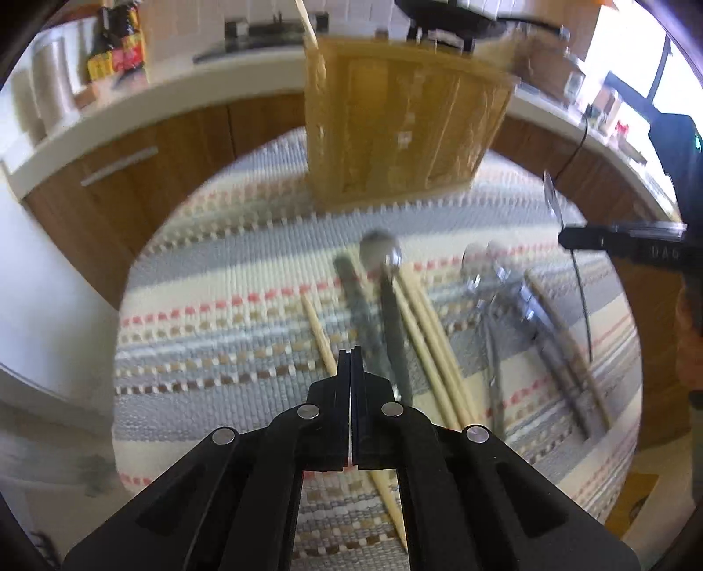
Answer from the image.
Question: distance camera the surface at 394,460
In millimetres, please. No need to be exact.
Answer: 65 mm

Question: Distance, the surface at 513,397 to the surface at 544,325 (millimetres)? No need to be exact.
Answer: 81 mm

Question: Tell me how far into the scene the surface at 207,187 sits, measured from the camera. In millimetres, please. No need to be exact.
Answer: 241 mm

Question: Estimate the real-world distance between the surface at 207,187 and the surface at 394,460. In millimetres, please. No need to be exact.
Answer: 288 mm

